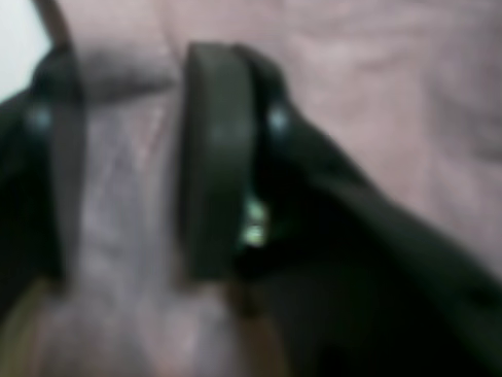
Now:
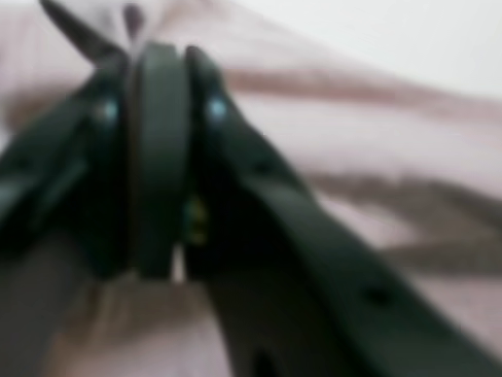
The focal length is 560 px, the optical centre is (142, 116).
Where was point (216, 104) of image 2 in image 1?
on the gripper
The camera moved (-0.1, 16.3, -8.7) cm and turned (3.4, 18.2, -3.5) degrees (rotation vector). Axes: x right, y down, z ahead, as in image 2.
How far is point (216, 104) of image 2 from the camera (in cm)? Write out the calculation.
In image 1: it moves with the camera, so can't triangulate
Depth ≈ 10.1 cm
